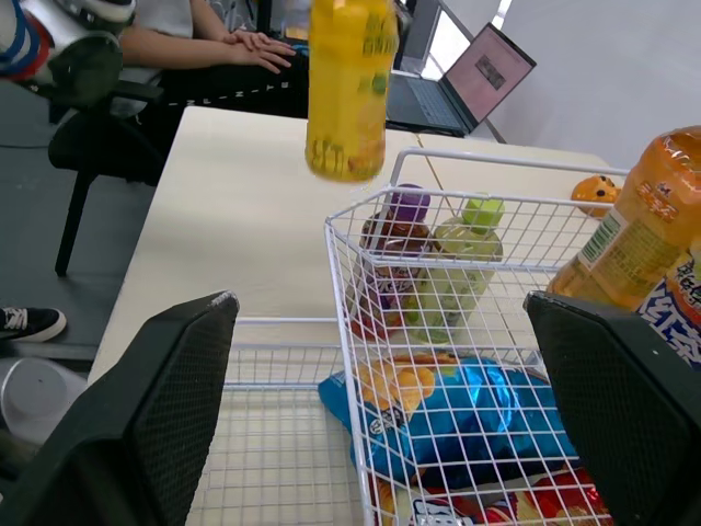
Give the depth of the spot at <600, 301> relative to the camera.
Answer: 22.7 centimetres
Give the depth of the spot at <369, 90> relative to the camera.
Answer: 26.1 centimetres
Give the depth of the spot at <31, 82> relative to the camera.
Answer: 33.7 centimetres
